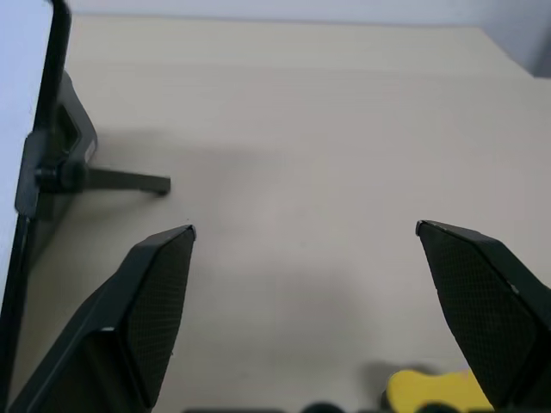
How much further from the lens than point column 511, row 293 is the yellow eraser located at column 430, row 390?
5.6 cm

